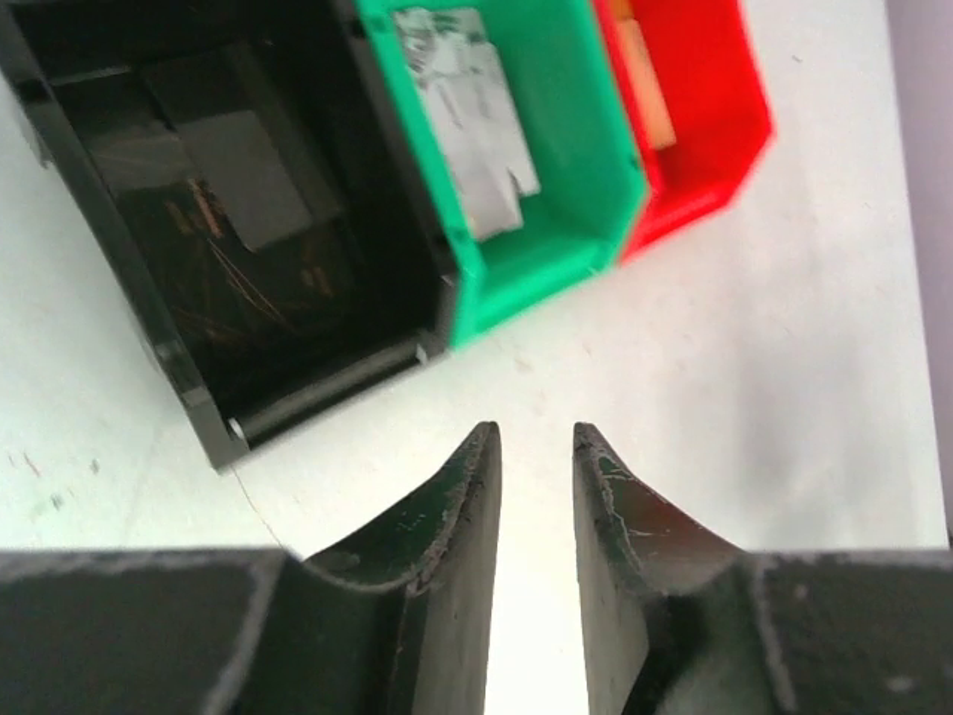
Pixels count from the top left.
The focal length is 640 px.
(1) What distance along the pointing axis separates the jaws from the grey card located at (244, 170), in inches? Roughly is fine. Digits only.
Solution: 7
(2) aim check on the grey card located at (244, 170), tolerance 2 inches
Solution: no
